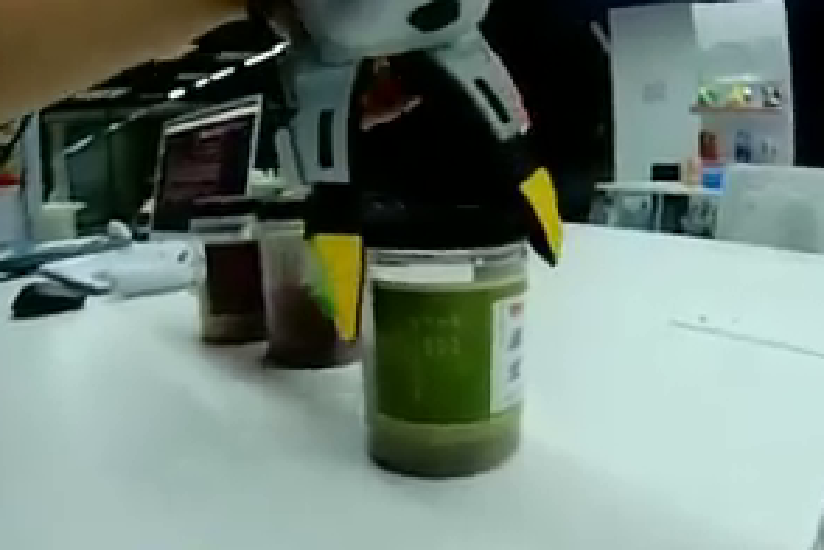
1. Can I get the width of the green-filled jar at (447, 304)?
7.1 cm
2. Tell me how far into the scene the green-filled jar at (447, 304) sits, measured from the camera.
24.8 cm
